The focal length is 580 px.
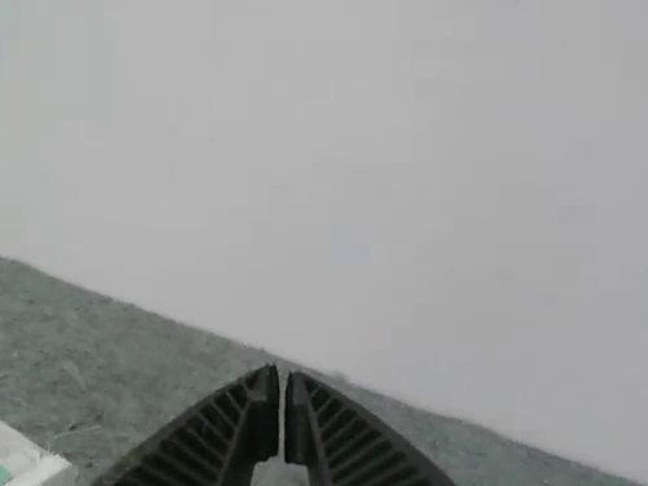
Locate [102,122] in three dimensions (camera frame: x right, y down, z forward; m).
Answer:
(-0.170, -0.092, 0.448)

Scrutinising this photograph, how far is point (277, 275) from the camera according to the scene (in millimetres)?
457

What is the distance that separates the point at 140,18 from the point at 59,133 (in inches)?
4.27

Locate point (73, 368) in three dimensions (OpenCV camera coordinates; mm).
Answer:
(-171, 86, 395)

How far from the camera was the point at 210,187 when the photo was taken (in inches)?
17.64

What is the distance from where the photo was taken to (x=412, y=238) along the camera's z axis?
433 mm

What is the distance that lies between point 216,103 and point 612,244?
0.993 ft

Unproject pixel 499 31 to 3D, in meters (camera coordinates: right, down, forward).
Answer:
(0.115, -0.139, 0.389)

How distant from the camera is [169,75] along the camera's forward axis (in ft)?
1.429

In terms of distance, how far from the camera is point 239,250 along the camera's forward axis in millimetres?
456

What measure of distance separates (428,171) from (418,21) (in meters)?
0.101

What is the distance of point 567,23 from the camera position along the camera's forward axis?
380mm

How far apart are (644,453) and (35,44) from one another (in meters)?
0.561

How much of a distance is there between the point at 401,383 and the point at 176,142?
258 mm

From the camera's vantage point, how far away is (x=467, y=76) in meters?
0.400

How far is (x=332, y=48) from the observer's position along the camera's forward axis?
16.34 inches

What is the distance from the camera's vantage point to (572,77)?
38.7cm
